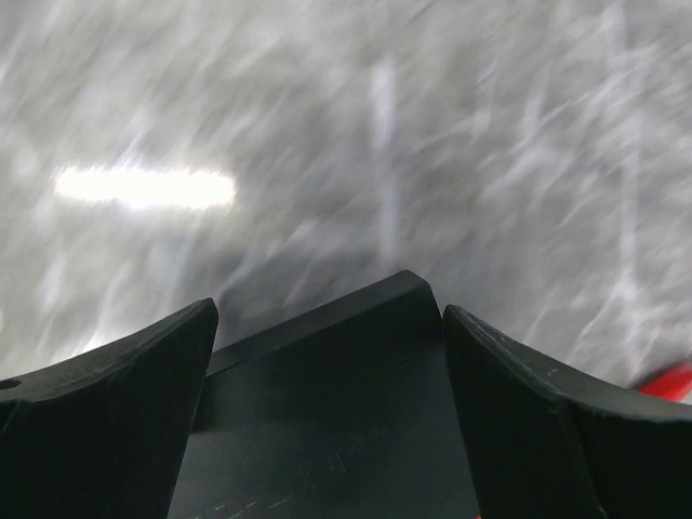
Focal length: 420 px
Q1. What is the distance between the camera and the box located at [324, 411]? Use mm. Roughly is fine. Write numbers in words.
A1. One hundred forty-nine millimetres.

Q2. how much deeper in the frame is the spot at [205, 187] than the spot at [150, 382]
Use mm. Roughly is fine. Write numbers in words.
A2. Fifty-one millimetres.

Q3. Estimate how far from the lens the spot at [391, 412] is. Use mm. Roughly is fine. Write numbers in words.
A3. One hundred fifty-two millimetres.

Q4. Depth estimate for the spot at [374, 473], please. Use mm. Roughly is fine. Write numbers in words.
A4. One hundred fifty-six millimetres.

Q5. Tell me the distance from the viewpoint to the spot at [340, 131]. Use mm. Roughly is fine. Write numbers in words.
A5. One hundred fifty-six millimetres.

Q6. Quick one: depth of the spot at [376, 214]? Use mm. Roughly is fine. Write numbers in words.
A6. One hundred sixty-four millimetres.

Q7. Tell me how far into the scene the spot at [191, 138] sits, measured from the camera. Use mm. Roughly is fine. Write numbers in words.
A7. One hundred forty-nine millimetres.

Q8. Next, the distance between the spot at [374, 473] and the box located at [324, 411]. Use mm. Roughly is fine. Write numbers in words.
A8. Thirty-two millimetres.

